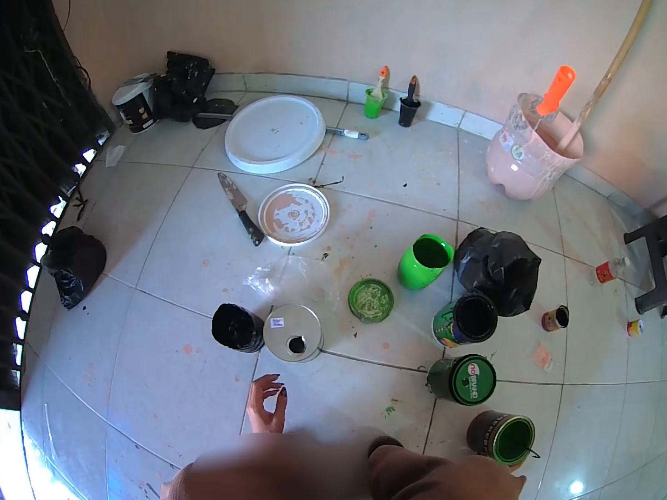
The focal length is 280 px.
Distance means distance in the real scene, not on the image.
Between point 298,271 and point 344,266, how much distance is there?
0.109 metres

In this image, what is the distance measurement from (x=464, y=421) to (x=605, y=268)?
63.9 centimetres

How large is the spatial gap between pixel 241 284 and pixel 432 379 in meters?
0.477

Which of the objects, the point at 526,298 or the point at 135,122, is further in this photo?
the point at 135,122

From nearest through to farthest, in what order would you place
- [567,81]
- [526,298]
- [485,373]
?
[567,81]
[485,373]
[526,298]

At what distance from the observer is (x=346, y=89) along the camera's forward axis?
0.851m

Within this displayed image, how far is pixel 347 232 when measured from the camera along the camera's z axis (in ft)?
2.245

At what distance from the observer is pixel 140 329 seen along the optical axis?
56.3 centimetres

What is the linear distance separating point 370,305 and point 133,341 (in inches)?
23.56

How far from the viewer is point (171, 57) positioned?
766 mm

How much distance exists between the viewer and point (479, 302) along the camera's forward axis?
48.6 centimetres

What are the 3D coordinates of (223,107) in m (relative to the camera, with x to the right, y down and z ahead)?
(-0.414, -0.529, 0.889)

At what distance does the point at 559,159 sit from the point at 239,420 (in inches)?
38.00

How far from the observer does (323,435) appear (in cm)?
49.0

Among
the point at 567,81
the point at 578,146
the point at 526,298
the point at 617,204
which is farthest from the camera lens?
the point at 617,204

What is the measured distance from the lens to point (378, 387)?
1.758 ft

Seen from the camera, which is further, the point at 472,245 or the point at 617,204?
the point at 617,204

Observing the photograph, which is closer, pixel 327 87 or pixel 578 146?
pixel 578 146

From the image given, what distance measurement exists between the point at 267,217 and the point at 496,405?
731 mm

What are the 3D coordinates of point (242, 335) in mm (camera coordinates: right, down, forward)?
(-202, 183, 572)

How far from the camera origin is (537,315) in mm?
590

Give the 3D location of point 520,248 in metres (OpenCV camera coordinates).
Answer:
(0.394, -0.008, 0.501)

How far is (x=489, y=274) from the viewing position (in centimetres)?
49.9
